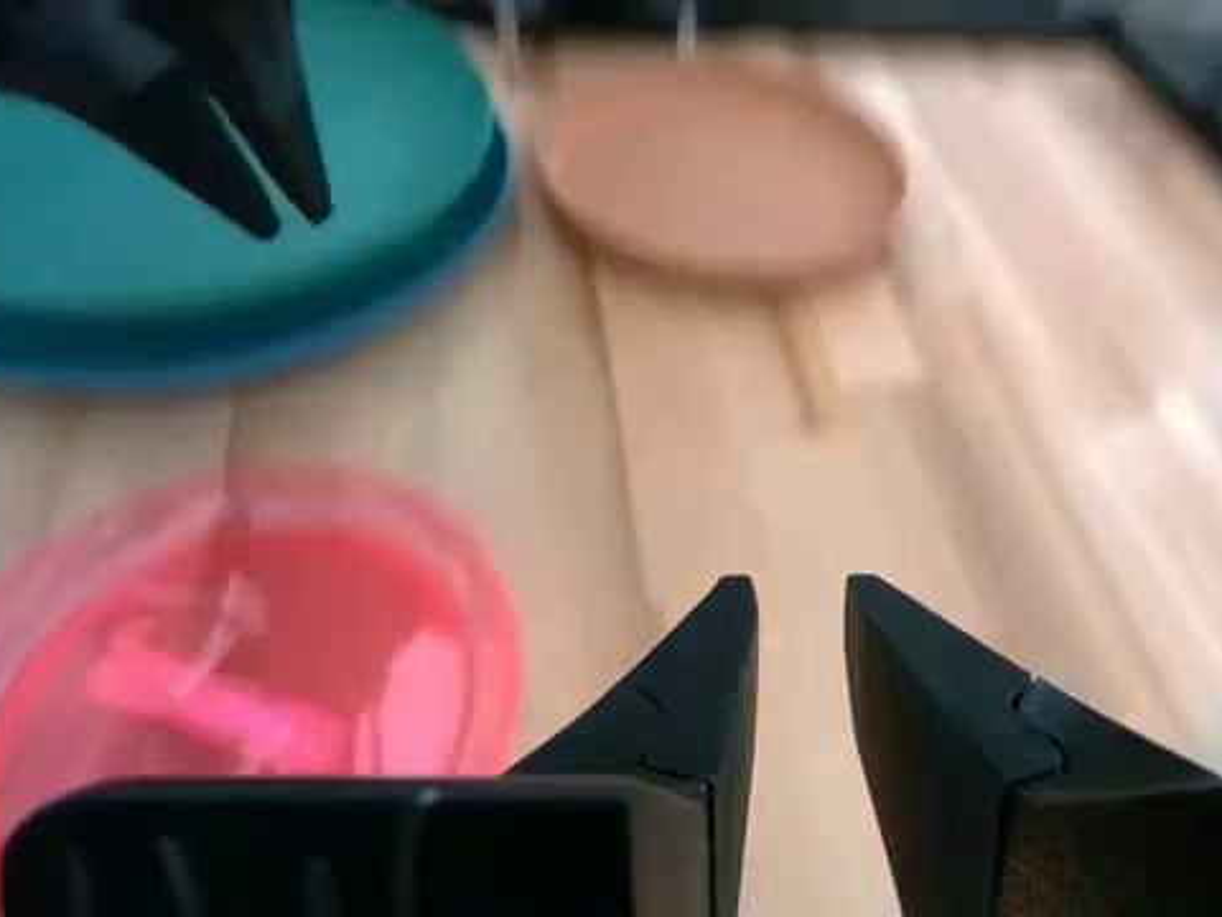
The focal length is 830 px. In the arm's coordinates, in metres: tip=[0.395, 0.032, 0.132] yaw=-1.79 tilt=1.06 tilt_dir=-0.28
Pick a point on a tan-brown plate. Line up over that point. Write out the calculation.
Tan-brown plate: at (719, 174)
Going straight down, the gripper lands at: (714, 879)
Gap right in the image ≈ -0.006 m
Gap up in the image ≈ 0.334 m
Image right, in the arm's axes = (cos(yaw), sin(yaw)) = (cos(-1.79), sin(-1.79)) = (-0.217, -0.976)
Image up, in the arm's axes = (-sin(yaw), cos(yaw)) = (0.976, -0.217)
Move = gap right × image right + gap up × image up = -0.006 × (-0.217, -0.976) + 0.334 × (0.976, -0.217) = (0.327, -0.067) m
Target = tip + move = (0.395, 0.032) + (0.327, -0.067) = (0.722, -0.035) m
Distance to move = √(0.327² + (-0.067)²) = 0.334 m
Lined up before moving (within 0.02 m)? 0.334 ≥ 0.02, so no
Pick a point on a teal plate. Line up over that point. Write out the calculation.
Teal plate: at (67, 240)
Going straight down, the gripper lands at: (714, 879)
Gap right in the image ≈ -0.272 m
Gap up in the image ≈ 0.225 m
Image right, in the arm's axes = (cos(yaw), sin(yaw)) = (cos(-1.79), sin(-1.79)) = (-0.217, -0.976)
Image up, in the arm's axes = (-sin(yaw), cos(yaw)) = (0.976, -0.217)
Move = gap right × image right + gap up × image up = -0.272 × (-0.217, -0.976) + 0.225 × (0.976, -0.217) = (0.279, 0.217) m
Target = tip + move = (0.395, 0.032) + (0.279, 0.217) = (0.674, 0.249) m
Distance to move = √(0.279² + 0.217²) = 0.353 m
Lined up before moving (within 0.02 m)? 0.353 ≥ 0.02, so no
